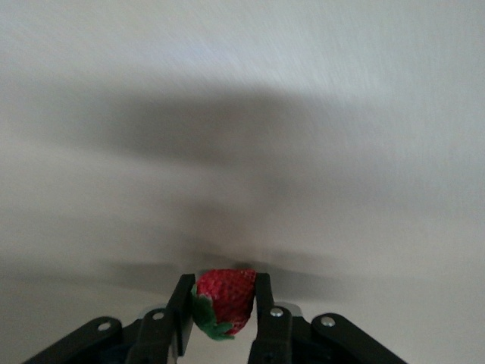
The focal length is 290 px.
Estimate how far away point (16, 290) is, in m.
0.17
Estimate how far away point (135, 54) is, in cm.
13.1
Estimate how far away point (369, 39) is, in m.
0.13
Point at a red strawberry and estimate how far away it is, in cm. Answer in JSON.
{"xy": [223, 293], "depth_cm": 13.5}
